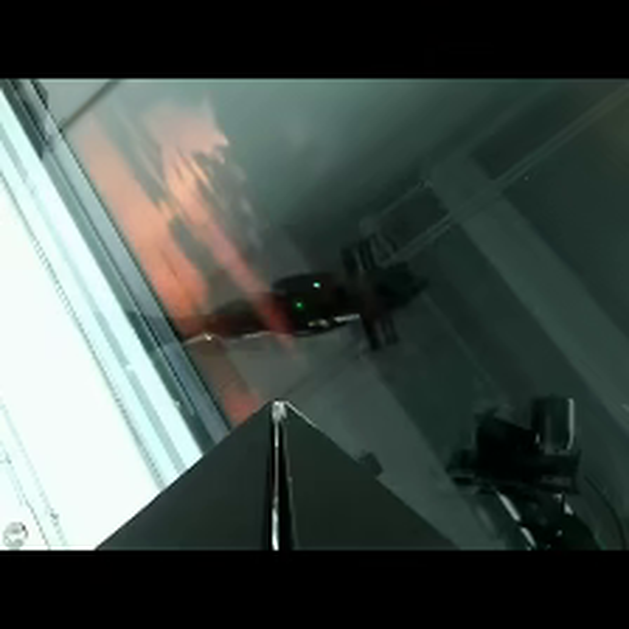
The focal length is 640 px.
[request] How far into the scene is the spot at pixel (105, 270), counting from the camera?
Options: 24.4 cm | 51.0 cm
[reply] 51.0 cm
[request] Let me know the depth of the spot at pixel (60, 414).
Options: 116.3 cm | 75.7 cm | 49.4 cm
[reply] 49.4 cm
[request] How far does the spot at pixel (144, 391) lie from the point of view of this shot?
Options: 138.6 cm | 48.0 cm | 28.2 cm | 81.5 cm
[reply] 48.0 cm
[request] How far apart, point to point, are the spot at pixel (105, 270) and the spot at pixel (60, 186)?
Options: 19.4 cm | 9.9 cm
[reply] 9.9 cm
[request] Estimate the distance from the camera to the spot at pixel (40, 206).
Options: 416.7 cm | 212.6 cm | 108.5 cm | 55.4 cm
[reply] 55.4 cm
